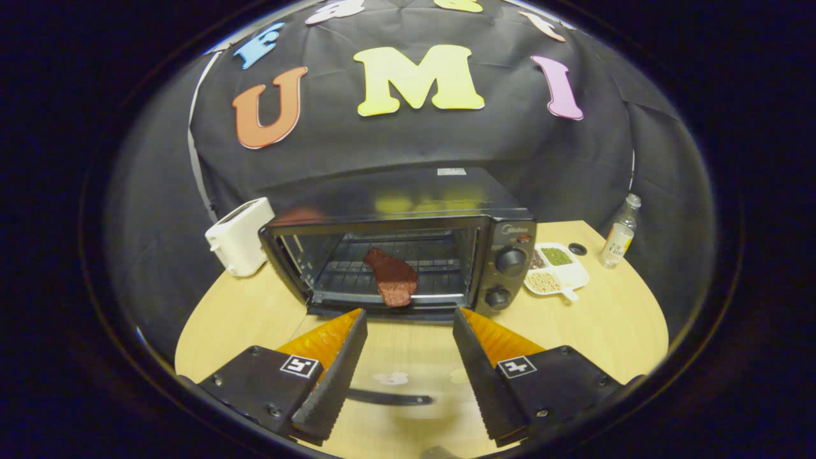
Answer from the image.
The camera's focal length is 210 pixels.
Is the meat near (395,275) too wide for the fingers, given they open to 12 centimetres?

no

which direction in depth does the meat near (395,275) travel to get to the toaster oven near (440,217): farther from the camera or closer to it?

closer

